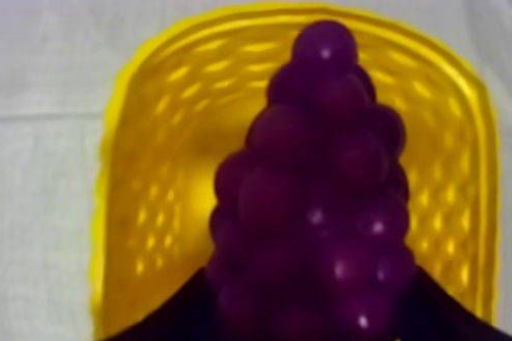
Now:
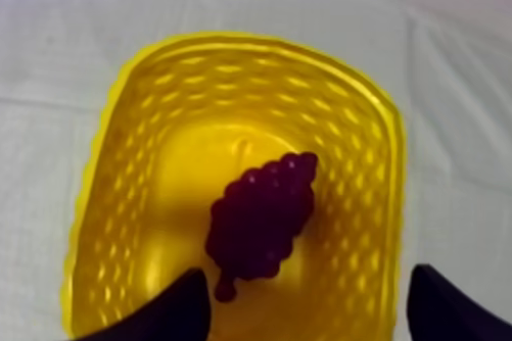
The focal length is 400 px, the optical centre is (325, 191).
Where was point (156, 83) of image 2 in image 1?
[169, 80]
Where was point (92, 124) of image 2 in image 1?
hidden
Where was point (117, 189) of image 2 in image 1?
[143, 222]
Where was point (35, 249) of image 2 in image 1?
[67, 283]
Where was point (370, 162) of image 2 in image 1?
[449, 146]
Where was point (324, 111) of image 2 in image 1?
[387, 84]
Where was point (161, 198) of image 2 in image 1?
[201, 207]
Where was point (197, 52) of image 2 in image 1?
[216, 35]
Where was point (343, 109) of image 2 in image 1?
[412, 82]
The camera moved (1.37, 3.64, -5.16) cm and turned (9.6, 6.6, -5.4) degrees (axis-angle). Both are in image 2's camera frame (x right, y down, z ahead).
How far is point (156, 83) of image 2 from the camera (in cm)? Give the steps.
Same point in image 1: (169, 80)
Lens distortion: too large to triangulate
Depth: about 23.3 cm
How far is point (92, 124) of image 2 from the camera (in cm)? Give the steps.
Same point in image 1: hidden, so can't triangulate
Depth: about 28.4 cm
